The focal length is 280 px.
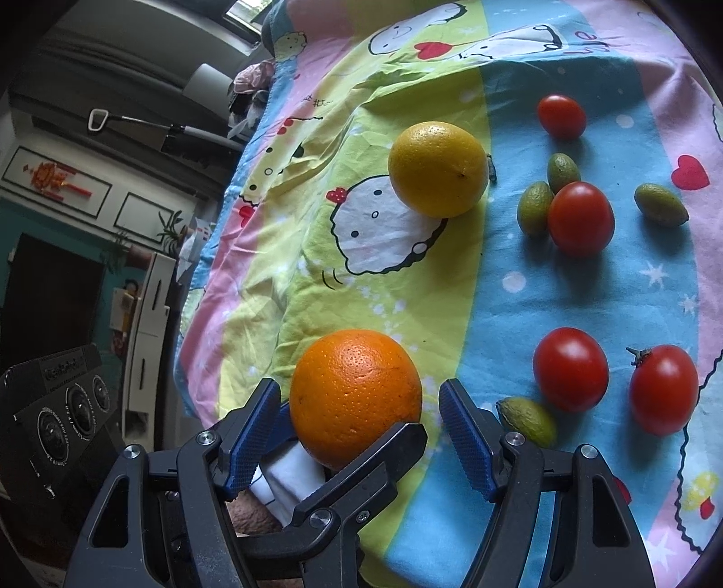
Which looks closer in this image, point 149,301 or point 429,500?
point 429,500

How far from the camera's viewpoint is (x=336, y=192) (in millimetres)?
170

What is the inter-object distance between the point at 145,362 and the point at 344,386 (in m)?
2.15

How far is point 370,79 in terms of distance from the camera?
0.21m

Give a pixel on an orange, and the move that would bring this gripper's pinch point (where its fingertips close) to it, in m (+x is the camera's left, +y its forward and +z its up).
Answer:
(353, 376), offset (0.003, -0.029, 0.012)

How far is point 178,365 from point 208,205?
80.87 inches

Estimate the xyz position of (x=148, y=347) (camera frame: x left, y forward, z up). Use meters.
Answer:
(1.515, 1.579, -0.273)

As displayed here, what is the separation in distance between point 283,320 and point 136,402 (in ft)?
7.18

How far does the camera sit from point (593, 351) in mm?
69

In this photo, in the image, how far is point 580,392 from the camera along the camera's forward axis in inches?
2.69

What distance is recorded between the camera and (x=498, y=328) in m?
0.11

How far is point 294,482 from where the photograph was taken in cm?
12.0

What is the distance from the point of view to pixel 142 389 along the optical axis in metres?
1.53

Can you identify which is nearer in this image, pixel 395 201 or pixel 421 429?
pixel 421 429

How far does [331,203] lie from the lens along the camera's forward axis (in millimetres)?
169

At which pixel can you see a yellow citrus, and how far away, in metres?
(436,170), 0.110 metres

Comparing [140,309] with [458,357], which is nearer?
[458,357]

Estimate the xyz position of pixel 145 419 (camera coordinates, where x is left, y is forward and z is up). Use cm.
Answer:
(162.5, 154.0, -83.2)

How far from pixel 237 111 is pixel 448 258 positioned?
0.74 metres
